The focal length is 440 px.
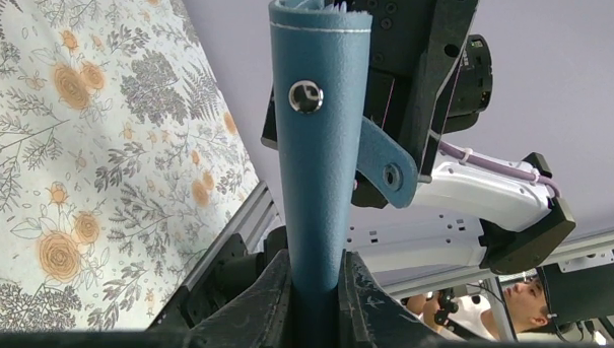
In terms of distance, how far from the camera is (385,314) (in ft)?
0.28

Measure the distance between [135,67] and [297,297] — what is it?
1.703 ft

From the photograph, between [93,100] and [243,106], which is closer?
[93,100]

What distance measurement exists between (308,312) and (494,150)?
2.454ft

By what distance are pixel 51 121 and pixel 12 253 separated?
0.13 metres

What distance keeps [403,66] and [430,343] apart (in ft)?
0.67

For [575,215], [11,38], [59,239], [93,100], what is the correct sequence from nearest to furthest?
[59,239]
[11,38]
[93,100]
[575,215]

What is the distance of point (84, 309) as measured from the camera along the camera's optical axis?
0.36 meters

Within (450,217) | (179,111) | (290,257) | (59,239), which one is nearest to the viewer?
(290,257)

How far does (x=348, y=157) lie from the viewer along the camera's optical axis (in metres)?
0.10

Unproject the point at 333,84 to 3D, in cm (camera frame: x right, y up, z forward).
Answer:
(0.5, 1.7, 8.6)

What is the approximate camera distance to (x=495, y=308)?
1023 mm

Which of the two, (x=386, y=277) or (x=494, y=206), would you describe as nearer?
(x=494, y=206)

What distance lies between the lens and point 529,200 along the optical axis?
0.42 m

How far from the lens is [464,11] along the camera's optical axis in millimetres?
211

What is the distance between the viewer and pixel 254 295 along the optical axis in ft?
0.32

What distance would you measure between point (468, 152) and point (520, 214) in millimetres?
95

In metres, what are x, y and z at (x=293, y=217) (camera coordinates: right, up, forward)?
(-0.003, -0.010, 0.101)

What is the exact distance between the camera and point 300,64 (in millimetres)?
84

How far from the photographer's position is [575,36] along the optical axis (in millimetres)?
700

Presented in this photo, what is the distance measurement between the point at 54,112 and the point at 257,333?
40.3 centimetres

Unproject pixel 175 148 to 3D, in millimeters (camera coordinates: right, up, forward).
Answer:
(-172, 32, 584)

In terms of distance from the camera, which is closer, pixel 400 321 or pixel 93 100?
pixel 400 321
